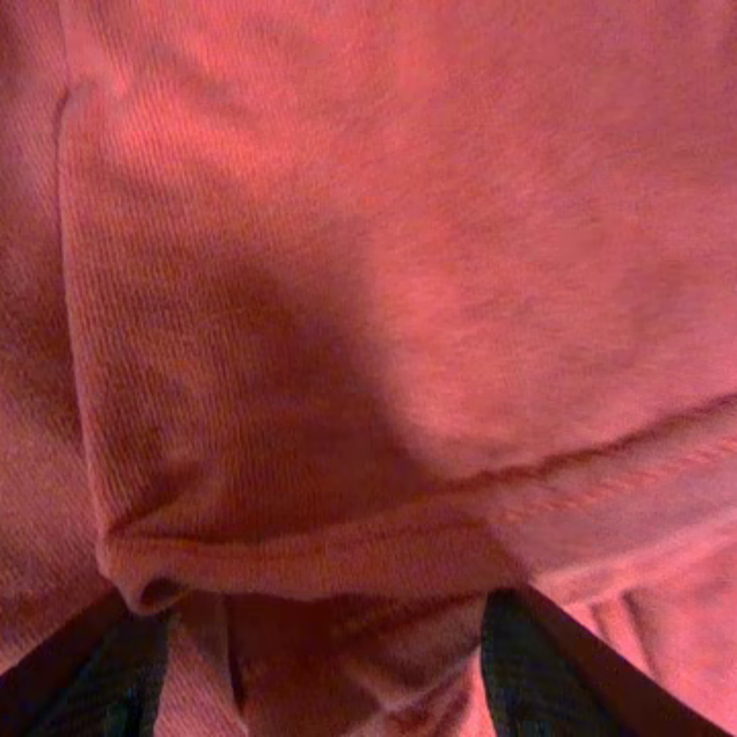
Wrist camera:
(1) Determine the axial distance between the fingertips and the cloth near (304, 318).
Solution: Roughly 1.8 centimetres ahead of the tips.
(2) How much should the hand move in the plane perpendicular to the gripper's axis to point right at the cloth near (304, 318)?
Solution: 0.3 centimetres left and 3.8 centimetres up should do it.
